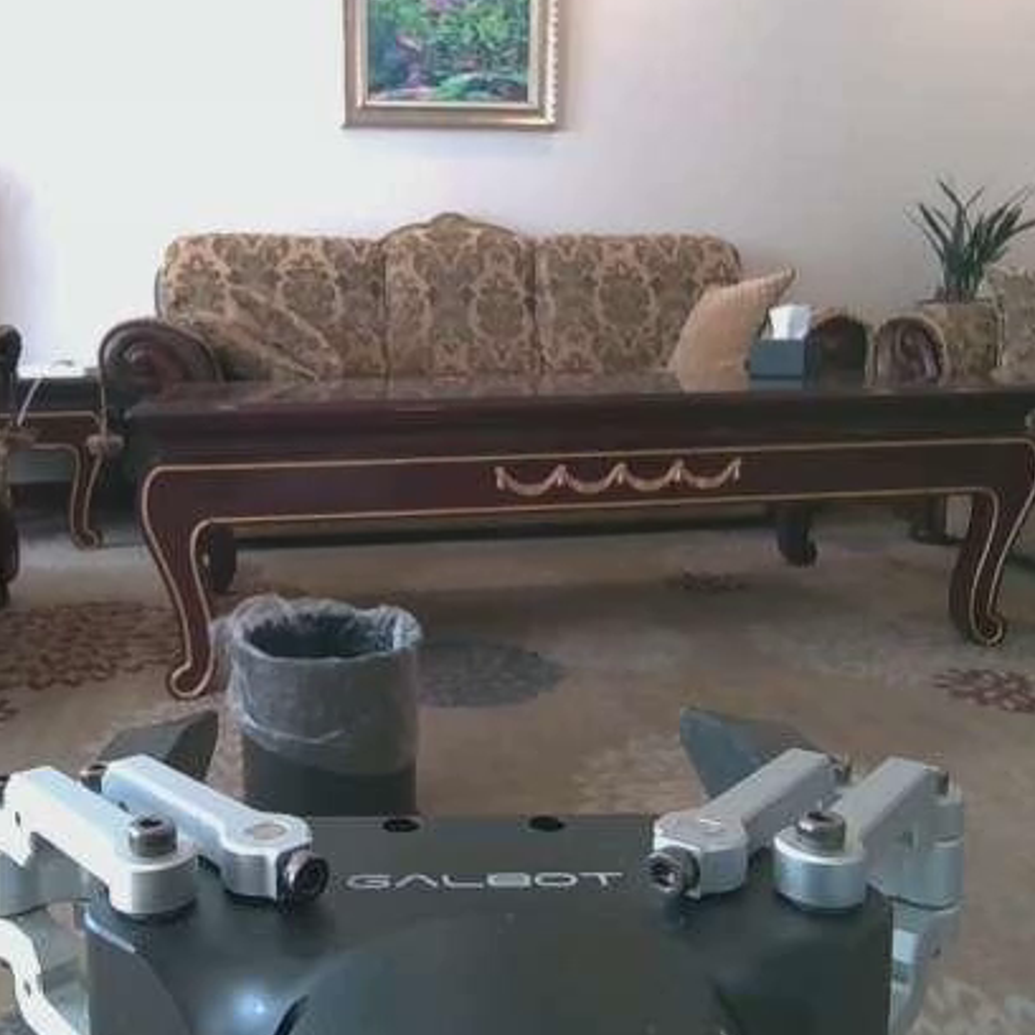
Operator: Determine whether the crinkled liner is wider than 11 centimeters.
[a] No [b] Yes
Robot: [b] Yes
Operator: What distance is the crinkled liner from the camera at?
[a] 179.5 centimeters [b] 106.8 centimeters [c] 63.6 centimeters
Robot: [b] 106.8 centimeters
